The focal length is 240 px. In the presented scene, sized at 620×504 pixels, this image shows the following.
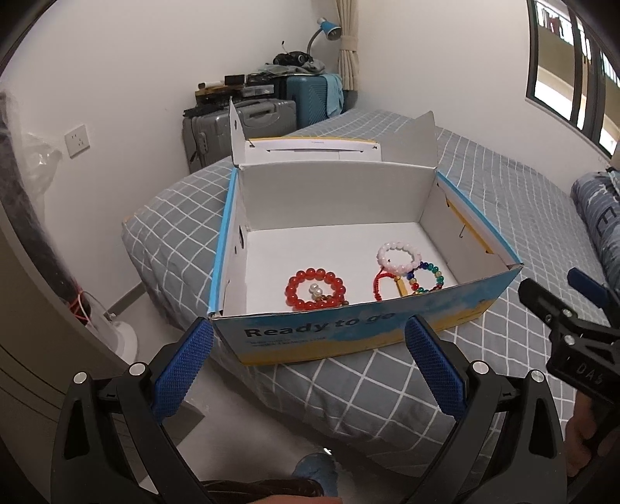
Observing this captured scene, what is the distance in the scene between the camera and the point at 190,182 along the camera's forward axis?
515 mm

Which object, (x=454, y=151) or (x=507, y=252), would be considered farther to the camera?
(x=454, y=151)

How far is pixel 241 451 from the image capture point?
55.8 centimetres

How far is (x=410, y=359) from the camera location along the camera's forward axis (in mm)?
248

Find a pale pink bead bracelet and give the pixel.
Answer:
(399, 256)

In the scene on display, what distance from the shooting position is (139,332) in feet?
2.61

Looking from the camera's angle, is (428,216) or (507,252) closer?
(507,252)

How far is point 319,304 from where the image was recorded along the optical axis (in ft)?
0.96

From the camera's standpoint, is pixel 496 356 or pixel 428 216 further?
pixel 428 216

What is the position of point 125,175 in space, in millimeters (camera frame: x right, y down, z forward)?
(-689, -302, 669)

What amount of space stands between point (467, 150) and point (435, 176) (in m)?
0.84

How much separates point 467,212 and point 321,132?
0.77 metres

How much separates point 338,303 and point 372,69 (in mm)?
1385

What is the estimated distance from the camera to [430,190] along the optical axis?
1.260 ft

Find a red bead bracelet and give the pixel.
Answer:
[316,289]

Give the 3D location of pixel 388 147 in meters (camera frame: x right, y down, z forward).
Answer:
(0.201, -0.269, 0.532)

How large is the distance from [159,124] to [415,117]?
1267 millimetres

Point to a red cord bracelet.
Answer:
(382, 285)

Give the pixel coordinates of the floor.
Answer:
(163, 341)

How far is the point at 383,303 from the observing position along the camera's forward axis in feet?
0.57

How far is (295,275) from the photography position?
329 millimetres

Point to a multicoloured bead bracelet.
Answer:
[428, 277]
